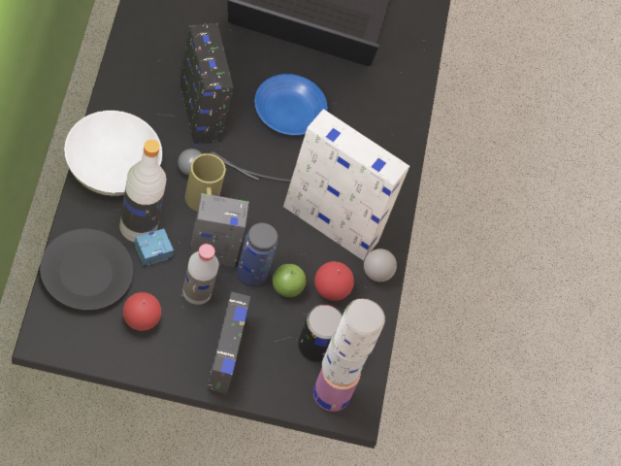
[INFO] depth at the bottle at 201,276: 3.23 metres
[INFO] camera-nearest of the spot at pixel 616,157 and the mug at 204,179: The mug at 204,179
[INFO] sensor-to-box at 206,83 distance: 3.35 metres
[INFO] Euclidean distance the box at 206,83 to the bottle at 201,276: 0.40 metres
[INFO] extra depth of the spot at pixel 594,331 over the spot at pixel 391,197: 1.12 metres
